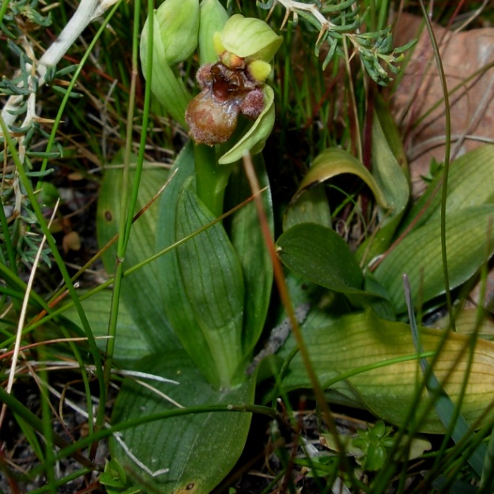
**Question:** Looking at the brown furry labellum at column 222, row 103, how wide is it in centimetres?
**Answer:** 1.1

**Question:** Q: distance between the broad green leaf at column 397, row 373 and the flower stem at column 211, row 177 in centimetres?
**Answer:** 3.6

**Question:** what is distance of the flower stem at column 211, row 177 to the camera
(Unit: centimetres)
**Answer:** 12.0

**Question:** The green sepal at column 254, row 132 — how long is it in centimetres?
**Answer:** 1.0

